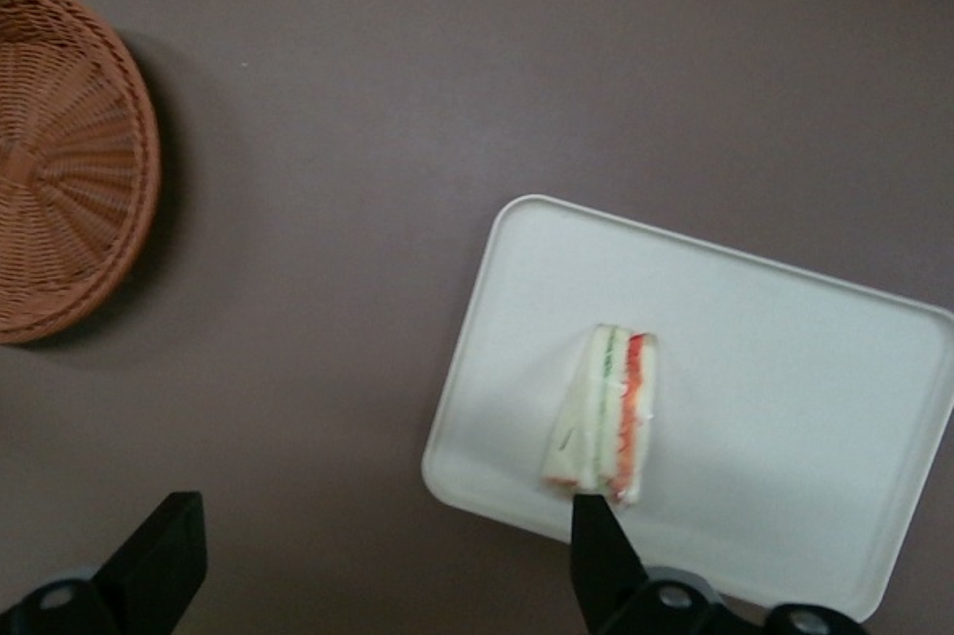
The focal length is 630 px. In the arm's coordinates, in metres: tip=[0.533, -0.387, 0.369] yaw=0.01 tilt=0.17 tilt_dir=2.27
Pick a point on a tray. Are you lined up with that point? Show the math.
Tray: pixel (792, 389)
Spot straight below the gripper: (471, 348)
Error right in the image ≈ 0.255 m
Error up in the image ≈ -0.032 m
Image right, in the arm's axes = (cos(yaw), sin(yaw)) = (cos(0.01), sin(0.01)) = (1.000, 0.010)
Image up, in the arm's axes = (-sin(yaw), cos(yaw)) = (-0.010, 1.000)
Move = error right × image right + error up × image up = 0.255 × (1.000, 0.010) + (-0.032) × (-0.010, 1.000) = (0.255, -0.029) m
New position = tip + move = (0.533, -0.387) + (0.255, -0.029) = (0.788, -0.416) m
Length of the move = √(0.255² + (-0.029)²) = 0.257 m
Lined up (within 0.02 m)? 0.257 ≥ 0.02, so no
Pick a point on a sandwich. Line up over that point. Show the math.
Sandwich: pixel (606, 413)
Spot straight below the gripper: (471, 348)
Error right in the image ≈ 0.101 m
Error up in the image ≈ -0.040 m
Image right, in the arm's axes = (cos(yaw), sin(yaw)) = (cos(0.01), sin(0.01)) = (1.000, 0.010)
Image up, in the arm's axes = (-sin(yaw), cos(yaw)) = (-0.010, 1.000)
Move = error right × image right + error up × image up = 0.101 × (1.000, 0.010) + (-0.040) × (-0.010, 1.000) = (0.101, -0.039) m
New position = tip + move = (0.533, -0.387) + (0.101, -0.039) = (0.634, -0.426) m
Length of the move = √(0.101² + (-0.039)²) = 0.108 m
Already lined up (within 0.02 m)? 0.108 ≥ 0.02, so no
